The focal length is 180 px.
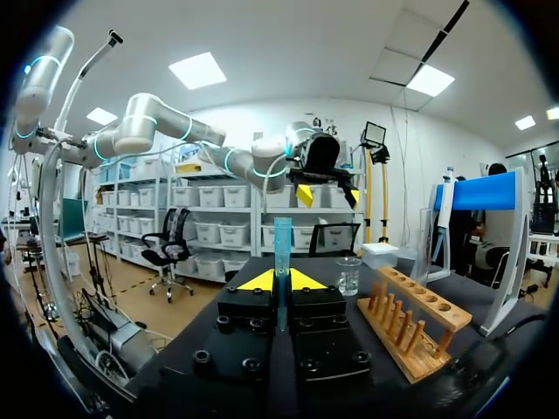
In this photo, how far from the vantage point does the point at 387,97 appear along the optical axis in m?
2.123

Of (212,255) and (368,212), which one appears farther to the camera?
(212,255)

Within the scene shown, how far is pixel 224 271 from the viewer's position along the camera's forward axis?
2006 millimetres

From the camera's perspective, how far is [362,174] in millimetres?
1798

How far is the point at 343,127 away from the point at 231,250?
231.2 cm

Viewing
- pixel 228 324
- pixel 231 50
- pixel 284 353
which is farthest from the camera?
pixel 231 50

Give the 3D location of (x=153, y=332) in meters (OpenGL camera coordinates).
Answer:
(-1.000, -0.985, -0.887)

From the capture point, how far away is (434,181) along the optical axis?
220.7 cm

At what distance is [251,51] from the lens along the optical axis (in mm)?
1494

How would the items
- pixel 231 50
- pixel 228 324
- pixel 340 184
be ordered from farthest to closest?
pixel 231 50 > pixel 340 184 > pixel 228 324

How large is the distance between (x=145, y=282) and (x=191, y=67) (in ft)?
8.857

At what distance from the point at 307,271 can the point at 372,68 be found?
2.360m

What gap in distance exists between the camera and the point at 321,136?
13.99 inches

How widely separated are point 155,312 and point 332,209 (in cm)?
203.3

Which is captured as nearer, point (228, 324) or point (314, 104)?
point (228, 324)

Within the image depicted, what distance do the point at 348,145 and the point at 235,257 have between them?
209.2cm

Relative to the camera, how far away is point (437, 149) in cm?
221.3

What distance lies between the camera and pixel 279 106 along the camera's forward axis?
2.464 meters

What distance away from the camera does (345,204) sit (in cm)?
186.5

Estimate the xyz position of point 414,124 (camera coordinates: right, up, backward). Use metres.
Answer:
(2.172, 1.324, -2.266)

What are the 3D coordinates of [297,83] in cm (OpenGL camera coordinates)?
(19.3, 164.2, -211.2)

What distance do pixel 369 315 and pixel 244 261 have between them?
185.1 cm
